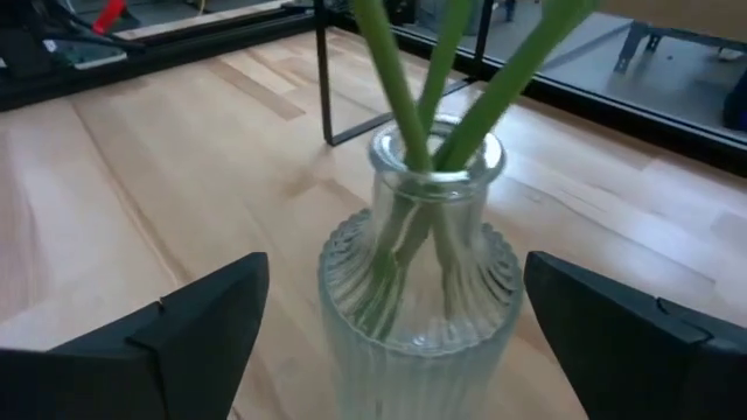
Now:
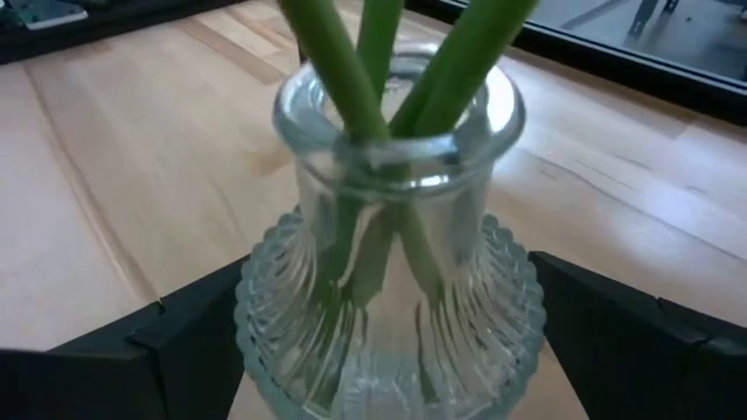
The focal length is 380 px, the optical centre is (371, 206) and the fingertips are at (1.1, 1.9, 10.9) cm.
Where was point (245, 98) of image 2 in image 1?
[269, 132]
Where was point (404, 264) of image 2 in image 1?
[432, 244]
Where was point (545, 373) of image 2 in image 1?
[531, 356]
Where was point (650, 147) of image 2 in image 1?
[620, 177]
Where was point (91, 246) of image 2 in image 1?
[146, 257]
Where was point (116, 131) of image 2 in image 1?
[158, 160]
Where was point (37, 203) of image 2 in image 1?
[96, 221]
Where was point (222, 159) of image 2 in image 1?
[253, 184]
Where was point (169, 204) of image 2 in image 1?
[211, 222]
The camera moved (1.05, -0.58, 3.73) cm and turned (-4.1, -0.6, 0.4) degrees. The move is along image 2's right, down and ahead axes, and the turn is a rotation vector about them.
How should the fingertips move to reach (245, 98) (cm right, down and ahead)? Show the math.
Same point in image 1: (269, 132)
Lens distortion: small
Corrected for the turn = (269, 132) rotated by (4.1, 0.6, -0.4) degrees = (271, 104)
Parallax in x = 271 - 245 = 26 px
Pixels from centre = 271 - 371 = -100 px
Depth = (focal length · move right - pixels from centre · move ahead) / parallax = (380 · 1.05 - (-100) · 3.73) / 26 = (399 - (-373)) / 26 = 772 / 26 = 29.7 cm
Right of the camera = (x - centre x) · depth / focal length = (245 - 371) · 29.7 / 380 = -9.8 cm
Down from the camera = (y - centre y) · depth / focal length = (98 - 206) · 29.7 / 380 = -8.4 cm
From the fingertips = (right, down, depth) - fingertips = (-9.8, -8.4, 29.7) - (1.1, 1.9, 10.9) = (-10.9, -10.3, 18.8) cm
Between the fingers? no
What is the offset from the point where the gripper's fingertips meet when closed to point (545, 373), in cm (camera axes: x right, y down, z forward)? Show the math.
Same point in image 1: (531, 356)
Lens distortion: small
Corrected for the turn = (531, 356) rotated by (4.1, 0.6, -0.4) degrees = (533, 325)
Parallax in y = 325 - 373 = -48 px
Pixels from centre = 325 - 206 = 119 px
Depth = (focal length · move down - pixels from centre · move ahead) / parallax = (380 · (-0.58) - 119 · 3.73) / (-48) = (-220.4 - 443.87) / (-48) = -664.27 / (-48) = 13.8 cm
Right of the camera ≈ 6.4 cm
Down from the camera ≈ 6.2 cm
From the fingertips = (right, down, depth) - fingertips = (6.4, 6.2, 13.8) - (1.1, 1.9, 10.9) = (5.3, 4.3, 2.9) cm
Between the fingers? no
